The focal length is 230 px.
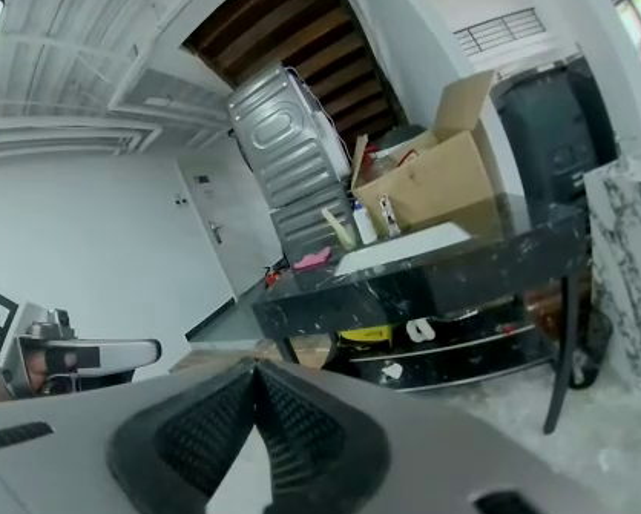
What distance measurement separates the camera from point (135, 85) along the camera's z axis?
1.348 m

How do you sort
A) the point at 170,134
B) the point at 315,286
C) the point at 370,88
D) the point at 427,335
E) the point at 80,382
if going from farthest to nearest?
the point at 170,134, the point at 370,88, the point at 427,335, the point at 315,286, the point at 80,382

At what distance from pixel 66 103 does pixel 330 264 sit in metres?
2.572

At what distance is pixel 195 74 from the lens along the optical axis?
153.5 cm

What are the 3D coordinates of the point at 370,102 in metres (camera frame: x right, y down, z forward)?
(0.647, -1.730, 2.398)

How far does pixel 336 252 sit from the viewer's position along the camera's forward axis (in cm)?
108.7

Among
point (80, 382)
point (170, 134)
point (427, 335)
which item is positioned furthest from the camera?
point (170, 134)

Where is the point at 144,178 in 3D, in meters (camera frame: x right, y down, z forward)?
(-1.925, -0.897, 2.009)

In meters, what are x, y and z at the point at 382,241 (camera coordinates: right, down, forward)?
(0.258, -0.062, 0.982)

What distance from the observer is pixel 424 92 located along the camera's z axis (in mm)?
1538

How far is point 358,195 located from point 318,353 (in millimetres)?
899

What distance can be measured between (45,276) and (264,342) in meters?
1.806

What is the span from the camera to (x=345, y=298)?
2.193ft

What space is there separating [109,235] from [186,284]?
97.4cm

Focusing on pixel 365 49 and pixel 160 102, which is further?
pixel 365 49

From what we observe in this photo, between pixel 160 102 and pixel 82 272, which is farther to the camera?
pixel 160 102

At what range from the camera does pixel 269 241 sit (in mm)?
3916

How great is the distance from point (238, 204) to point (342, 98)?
222.7 cm

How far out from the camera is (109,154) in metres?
1.632

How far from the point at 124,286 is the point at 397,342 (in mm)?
2152

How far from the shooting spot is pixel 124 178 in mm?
1775

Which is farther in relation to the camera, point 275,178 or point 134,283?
point 134,283

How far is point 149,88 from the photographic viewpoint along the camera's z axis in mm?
1525
